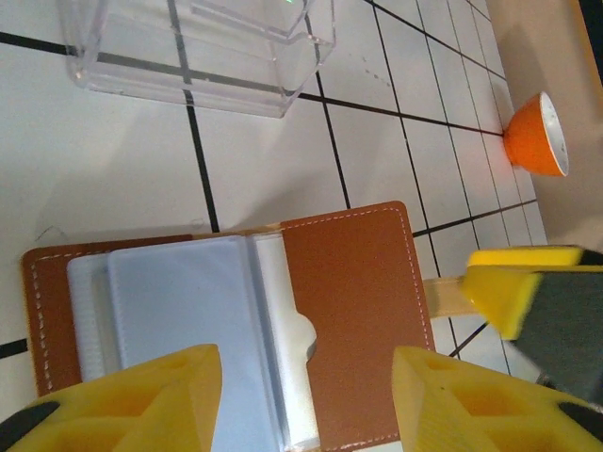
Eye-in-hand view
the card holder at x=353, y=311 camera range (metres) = 0.166
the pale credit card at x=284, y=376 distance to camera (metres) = 0.158
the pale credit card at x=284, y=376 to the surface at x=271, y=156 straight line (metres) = 0.109
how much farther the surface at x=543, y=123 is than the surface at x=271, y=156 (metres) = 0.263
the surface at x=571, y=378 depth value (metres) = 0.158
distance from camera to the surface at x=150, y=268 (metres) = 0.132
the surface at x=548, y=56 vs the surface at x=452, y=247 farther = surface at x=548, y=56
